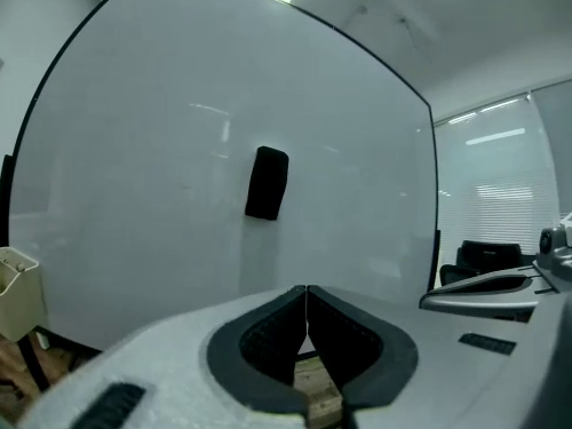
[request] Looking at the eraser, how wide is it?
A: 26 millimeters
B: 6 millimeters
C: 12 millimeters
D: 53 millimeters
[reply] D
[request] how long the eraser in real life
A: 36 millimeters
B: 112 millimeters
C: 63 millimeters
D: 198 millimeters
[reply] B
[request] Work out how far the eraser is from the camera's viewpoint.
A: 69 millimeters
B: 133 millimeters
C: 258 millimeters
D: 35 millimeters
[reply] C
